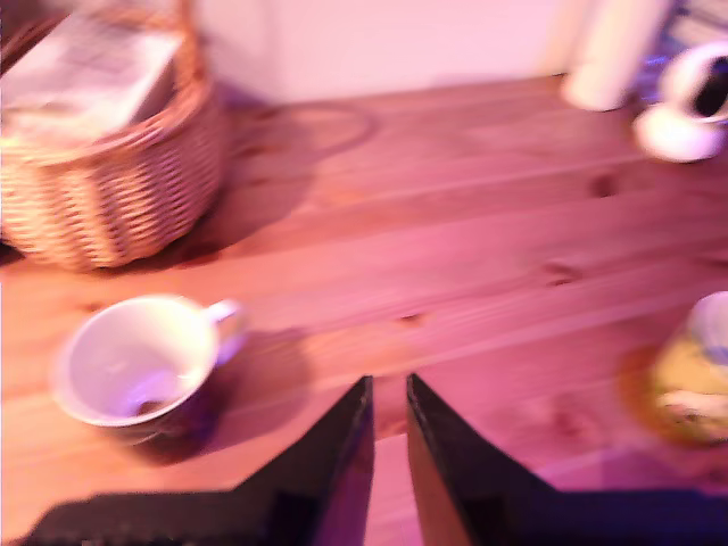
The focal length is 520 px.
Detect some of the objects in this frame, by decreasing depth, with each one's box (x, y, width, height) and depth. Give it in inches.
- white cylinder: [562, 0, 113, 111]; 23.9 in
- white security camera: [634, 41, 94, 122]; 21.7 in
- white cylinder: [659, 40, 69, 83]; 21.1 in
- wicker basket: [0, 0, 228, 271]; 14.6 in
- white mug: [52, 295, 195, 149]; 13.8 in
- yellow jar: [653, 292, 75, 150]; 13.3 in

